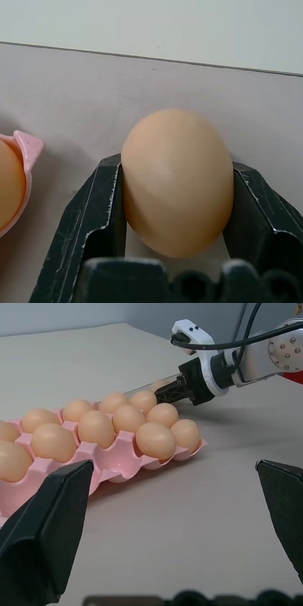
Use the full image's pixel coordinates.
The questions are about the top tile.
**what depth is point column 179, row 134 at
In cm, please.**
7.4

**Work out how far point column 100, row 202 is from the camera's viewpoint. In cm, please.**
6.3

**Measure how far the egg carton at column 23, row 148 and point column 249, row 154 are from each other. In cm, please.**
9.0

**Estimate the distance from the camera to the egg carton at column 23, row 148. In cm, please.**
9.0

